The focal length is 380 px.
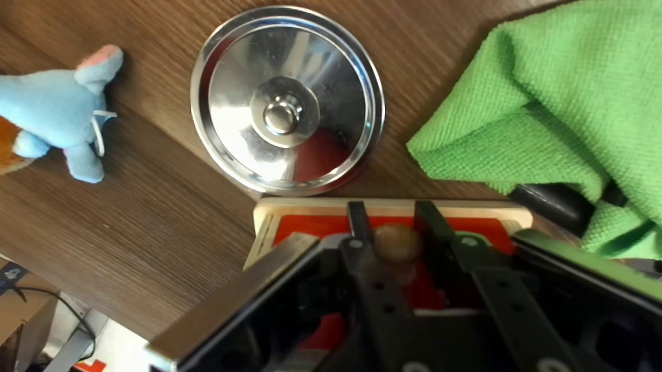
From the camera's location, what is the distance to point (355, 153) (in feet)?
0.66

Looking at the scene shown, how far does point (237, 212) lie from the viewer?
0.756 ft

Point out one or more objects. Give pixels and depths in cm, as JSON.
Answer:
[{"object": "plush toy", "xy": [51, 111], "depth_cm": 17.5}, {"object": "knob", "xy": [397, 243], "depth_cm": 15.6}, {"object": "steel lid", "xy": [286, 101], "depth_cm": 19.1}]

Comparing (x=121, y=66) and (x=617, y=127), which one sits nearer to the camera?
(x=617, y=127)

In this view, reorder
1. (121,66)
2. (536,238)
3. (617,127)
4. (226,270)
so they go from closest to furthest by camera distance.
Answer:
(536,238) → (617,127) → (121,66) → (226,270)

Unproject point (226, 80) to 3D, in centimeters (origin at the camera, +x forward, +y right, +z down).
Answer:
(19.0, -5.3, -5.3)

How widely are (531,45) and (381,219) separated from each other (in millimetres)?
104

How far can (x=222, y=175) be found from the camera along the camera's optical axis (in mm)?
220

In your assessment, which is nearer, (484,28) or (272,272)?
(272,272)

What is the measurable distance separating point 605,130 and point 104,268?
0.30 m

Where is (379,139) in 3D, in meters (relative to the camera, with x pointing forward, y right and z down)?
(0.198, 0.025, -0.025)

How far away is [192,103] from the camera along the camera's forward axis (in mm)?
198

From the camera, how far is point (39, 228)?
0.839 feet

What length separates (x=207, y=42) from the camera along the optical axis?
182 mm

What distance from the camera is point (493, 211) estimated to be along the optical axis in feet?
0.65

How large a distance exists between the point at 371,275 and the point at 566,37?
125 millimetres

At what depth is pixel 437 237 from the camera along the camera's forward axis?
134 mm

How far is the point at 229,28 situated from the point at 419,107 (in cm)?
9.9
